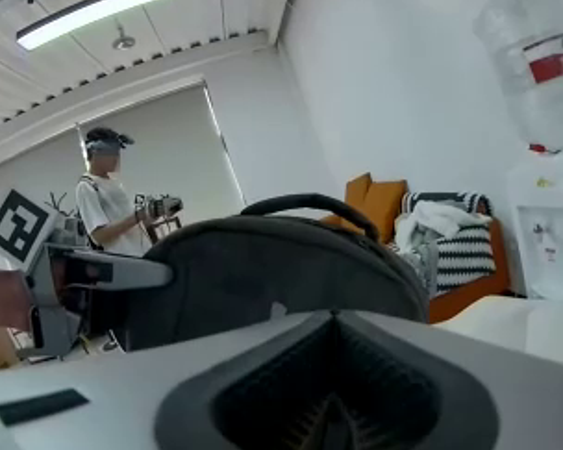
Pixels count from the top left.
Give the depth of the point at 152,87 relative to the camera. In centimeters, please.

304.8cm

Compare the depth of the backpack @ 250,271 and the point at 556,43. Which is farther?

the point at 556,43

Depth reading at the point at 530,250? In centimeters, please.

64.3cm

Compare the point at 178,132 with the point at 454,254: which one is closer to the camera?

the point at 454,254

